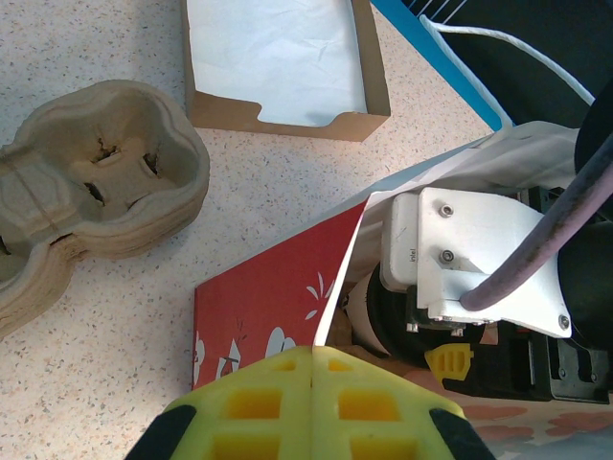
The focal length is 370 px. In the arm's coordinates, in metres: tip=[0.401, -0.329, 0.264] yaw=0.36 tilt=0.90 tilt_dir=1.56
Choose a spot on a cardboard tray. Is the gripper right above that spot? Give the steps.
Cardboard tray: at (225, 113)
Where the gripper would land: (190, 362)
Error right in the picture ≈ 0.003 m
Error up in the picture ≈ 0.221 m
Picture right, in the arm's axes = (cos(yaw), sin(yaw)) = (cos(0.36), sin(0.36)) = (0.936, 0.352)
Picture up, in the arm's axes = (-sin(yaw), cos(yaw)) = (-0.352, 0.936)
Move = error right · picture right + error up · picture up = 0.003 · (0.936, 0.352) + 0.221 · (-0.352, 0.936) = (-0.075, 0.208) m
New position = tip + move = (0.401, -0.329) + (-0.075, 0.208) = (0.326, -0.121) m
Length of the move = √((-0.075)² + 0.208²) = 0.221 m
Lined up (within 0.02 m)? 0.221 ≥ 0.02, so no
